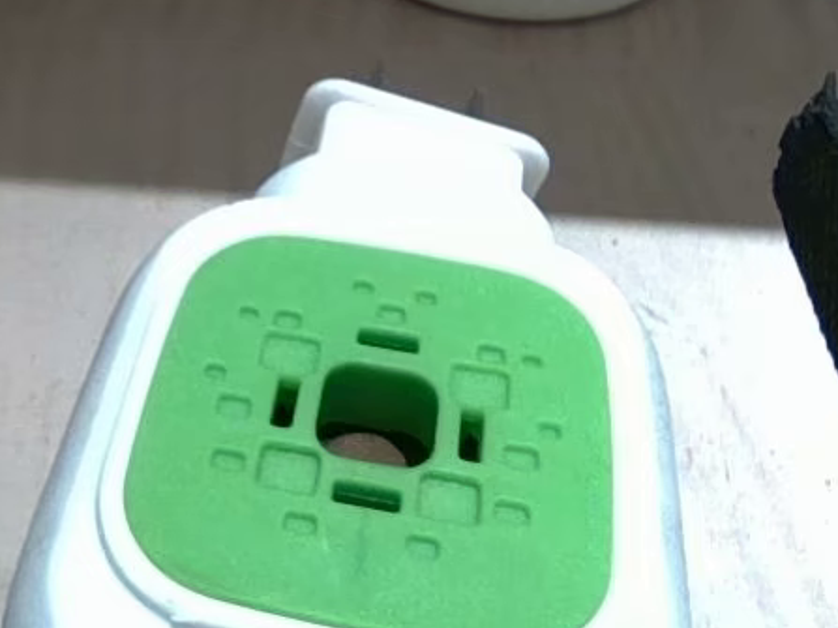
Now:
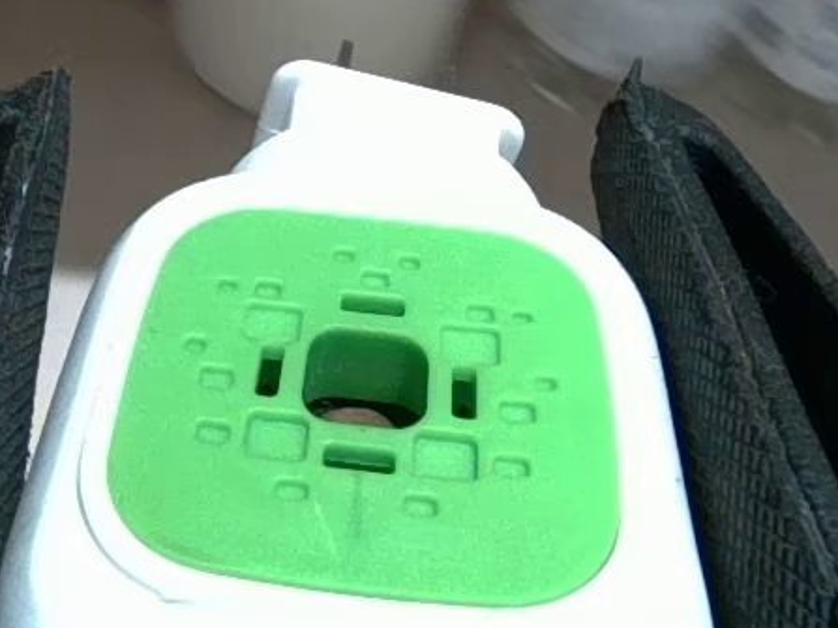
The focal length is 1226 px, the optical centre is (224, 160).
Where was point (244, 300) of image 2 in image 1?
moved
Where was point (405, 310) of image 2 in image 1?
moved
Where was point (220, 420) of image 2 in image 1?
moved
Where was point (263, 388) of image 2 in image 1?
moved
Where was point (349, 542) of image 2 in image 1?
moved
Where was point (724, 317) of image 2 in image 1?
on the gripper
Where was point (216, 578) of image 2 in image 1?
moved
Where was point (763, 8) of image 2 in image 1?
out of view
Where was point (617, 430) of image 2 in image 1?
on the gripper
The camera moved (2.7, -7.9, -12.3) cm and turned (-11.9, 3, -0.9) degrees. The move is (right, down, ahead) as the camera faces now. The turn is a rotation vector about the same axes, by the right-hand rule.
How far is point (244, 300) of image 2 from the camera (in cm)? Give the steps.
Match in image 1: it moved, so can't triangulate
Depth by eye ≈ 9.6 cm
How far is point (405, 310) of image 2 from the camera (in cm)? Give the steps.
Match in image 1: it moved, so can't triangulate
Depth by eye ≈ 9.6 cm
